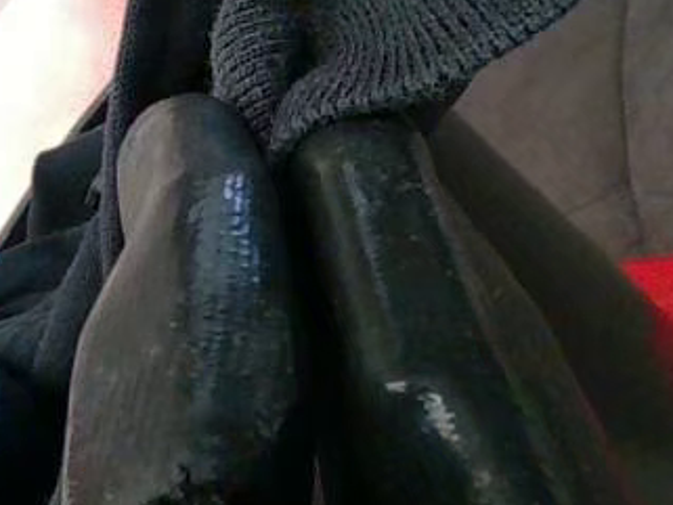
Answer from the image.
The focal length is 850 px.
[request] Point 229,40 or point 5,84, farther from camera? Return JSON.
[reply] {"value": "point 5,84"}
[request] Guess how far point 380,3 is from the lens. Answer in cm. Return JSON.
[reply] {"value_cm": 8.1}
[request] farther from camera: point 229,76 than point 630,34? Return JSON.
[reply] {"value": false}
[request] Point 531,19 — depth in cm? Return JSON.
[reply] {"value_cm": 7.8}
